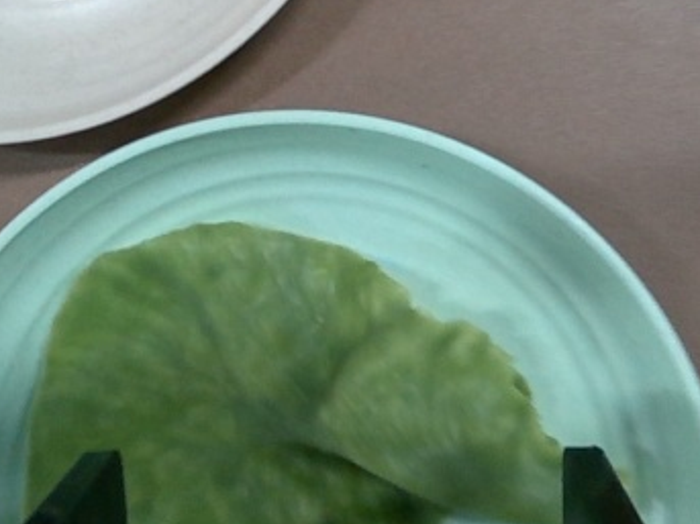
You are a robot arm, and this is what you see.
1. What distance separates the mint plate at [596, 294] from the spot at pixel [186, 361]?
Around 9.3 centimeters.
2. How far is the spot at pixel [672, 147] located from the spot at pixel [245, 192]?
Around 10.7 centimeters.
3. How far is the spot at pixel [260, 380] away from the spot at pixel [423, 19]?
Around 9.7 centimeters.
